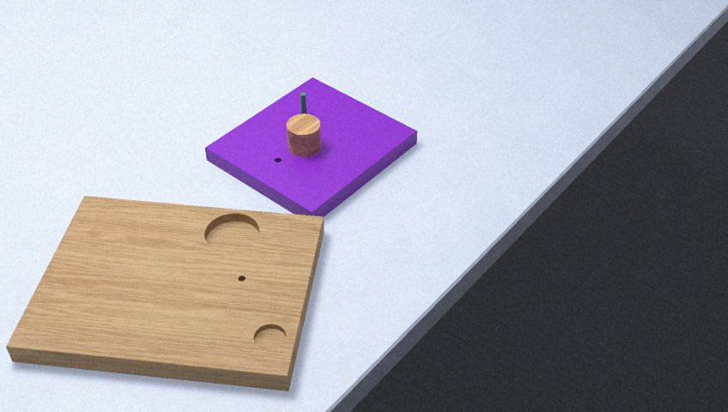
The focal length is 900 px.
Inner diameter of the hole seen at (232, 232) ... 2 in
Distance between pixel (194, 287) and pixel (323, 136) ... 8 in
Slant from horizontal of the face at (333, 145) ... 0 deg
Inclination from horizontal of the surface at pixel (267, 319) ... 1 deg
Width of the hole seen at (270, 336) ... 1 in
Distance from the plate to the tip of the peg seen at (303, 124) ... 1 in
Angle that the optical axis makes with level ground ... 43 deg
